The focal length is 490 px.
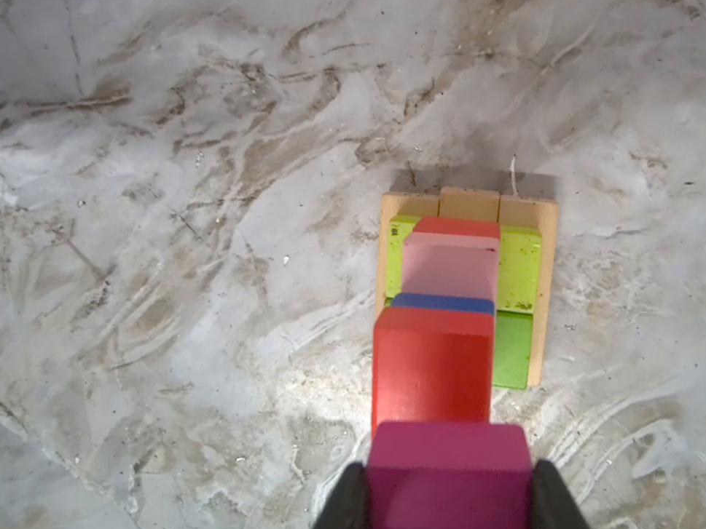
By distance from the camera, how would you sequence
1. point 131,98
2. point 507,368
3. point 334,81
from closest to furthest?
point 507,368 < point 334,81 < point 131,98

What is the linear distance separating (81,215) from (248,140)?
9.2 cm

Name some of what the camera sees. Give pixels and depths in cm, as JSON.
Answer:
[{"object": "orange-red cube", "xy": [432, 365], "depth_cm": 12.0}]

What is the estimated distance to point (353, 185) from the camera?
225 millimetres

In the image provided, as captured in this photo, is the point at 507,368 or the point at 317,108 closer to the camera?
the point at 507,368

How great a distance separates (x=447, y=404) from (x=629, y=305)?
0.128 metres

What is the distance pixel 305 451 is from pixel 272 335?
0.187 ft

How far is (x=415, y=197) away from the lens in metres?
0.205

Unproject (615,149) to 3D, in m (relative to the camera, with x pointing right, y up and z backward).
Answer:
(0.111, 0.045, -0.188)

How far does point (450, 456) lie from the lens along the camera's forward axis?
93 mm

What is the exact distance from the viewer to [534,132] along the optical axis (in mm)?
196

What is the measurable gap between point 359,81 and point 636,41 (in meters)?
0.118

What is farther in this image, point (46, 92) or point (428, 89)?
point (46, 92)

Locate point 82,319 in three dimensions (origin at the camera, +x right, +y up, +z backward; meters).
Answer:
(-0.129, -0.023, -0.280)

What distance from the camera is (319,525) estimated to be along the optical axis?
84 mm

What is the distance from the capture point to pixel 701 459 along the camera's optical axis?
207 mm

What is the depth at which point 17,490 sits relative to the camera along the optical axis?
31.5 cm

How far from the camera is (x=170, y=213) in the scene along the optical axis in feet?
0.830
